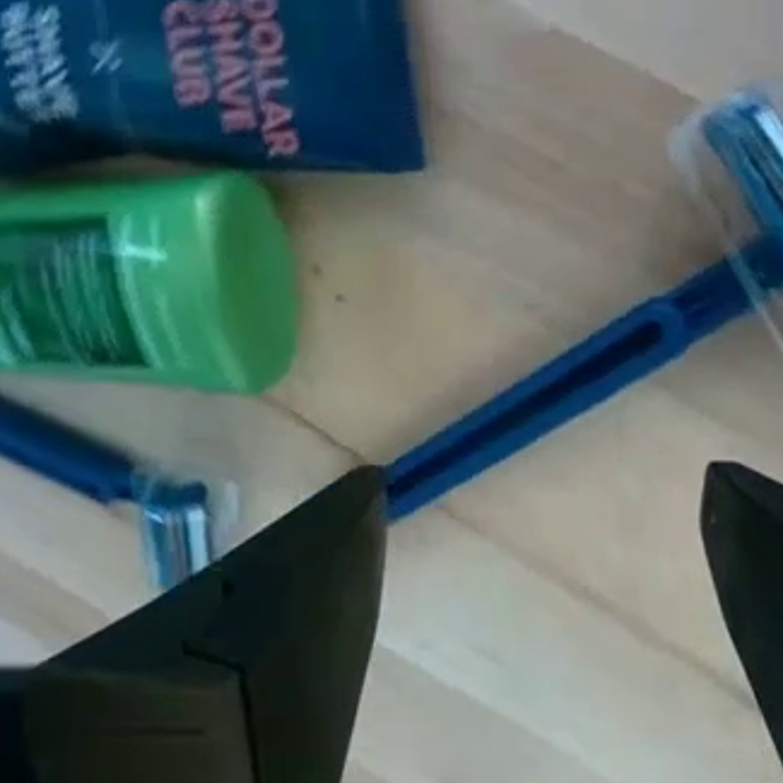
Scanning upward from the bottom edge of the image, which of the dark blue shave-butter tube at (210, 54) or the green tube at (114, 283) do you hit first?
The green tube

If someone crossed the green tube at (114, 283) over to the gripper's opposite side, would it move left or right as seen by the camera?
Right

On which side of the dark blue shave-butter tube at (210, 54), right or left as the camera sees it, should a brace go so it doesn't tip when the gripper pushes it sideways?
Left

